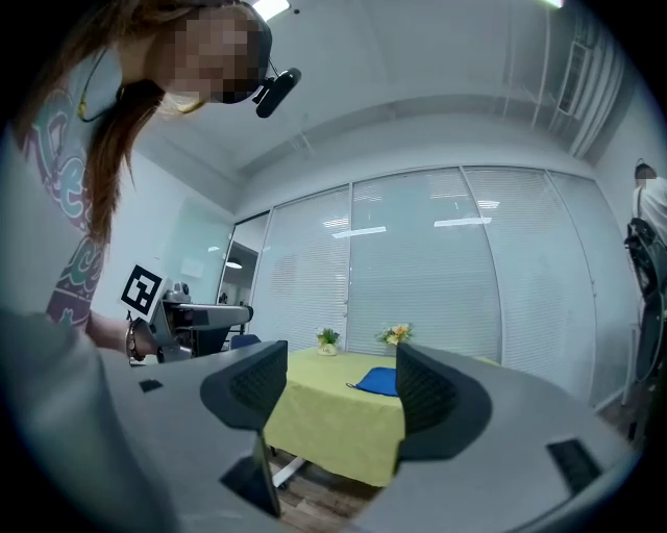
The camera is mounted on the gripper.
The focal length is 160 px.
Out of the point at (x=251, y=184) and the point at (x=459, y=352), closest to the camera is the point at (x=459, y=352).
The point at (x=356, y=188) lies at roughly 5 ft from the camera.
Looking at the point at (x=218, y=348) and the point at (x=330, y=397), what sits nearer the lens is the point at (x=218, y=348).
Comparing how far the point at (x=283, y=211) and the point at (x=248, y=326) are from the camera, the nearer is the point at (x=248, y=326).
